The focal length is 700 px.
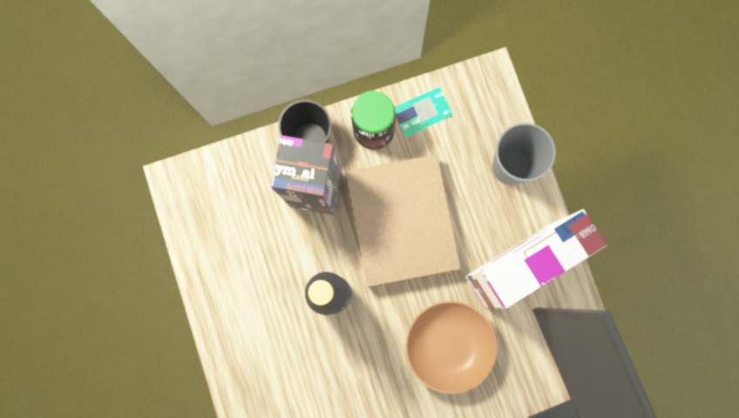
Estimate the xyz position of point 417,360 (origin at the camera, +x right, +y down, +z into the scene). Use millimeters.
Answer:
(74, 233, 1077)

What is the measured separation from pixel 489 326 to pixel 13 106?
166.6cm

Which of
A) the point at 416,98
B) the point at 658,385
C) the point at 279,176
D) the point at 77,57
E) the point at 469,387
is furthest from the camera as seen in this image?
the point at 77,57

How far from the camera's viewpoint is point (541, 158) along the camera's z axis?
3.496ft

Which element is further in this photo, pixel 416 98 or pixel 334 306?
pixel 416 98

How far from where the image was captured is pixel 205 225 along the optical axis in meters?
1.126

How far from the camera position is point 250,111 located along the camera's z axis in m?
2.041

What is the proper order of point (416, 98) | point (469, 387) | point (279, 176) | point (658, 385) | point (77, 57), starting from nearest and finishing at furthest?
point (279, 176) < point (469, 387) < point (416, 98) < point (658, 385) < point (77, 57)

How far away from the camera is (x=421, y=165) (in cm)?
109.3

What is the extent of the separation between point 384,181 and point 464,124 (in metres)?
0.168

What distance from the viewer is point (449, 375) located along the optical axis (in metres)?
1.081

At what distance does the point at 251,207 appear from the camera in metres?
1.128

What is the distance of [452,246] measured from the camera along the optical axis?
3.530ft

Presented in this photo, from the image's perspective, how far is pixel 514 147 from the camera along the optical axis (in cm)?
111.9

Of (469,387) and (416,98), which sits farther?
(416,98)

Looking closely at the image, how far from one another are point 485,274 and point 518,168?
279 millimetres

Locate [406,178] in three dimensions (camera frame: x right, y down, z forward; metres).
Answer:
(0.057, -0.047, 1.090)

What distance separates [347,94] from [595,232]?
49.79 inches

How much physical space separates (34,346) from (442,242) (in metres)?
1.434

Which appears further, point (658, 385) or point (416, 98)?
point (658, 385)

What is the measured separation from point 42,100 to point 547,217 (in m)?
1.611

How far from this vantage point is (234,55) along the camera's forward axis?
1618 mm

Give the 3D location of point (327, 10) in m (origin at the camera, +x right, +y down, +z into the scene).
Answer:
(-0.093, -0.437, 1.544)
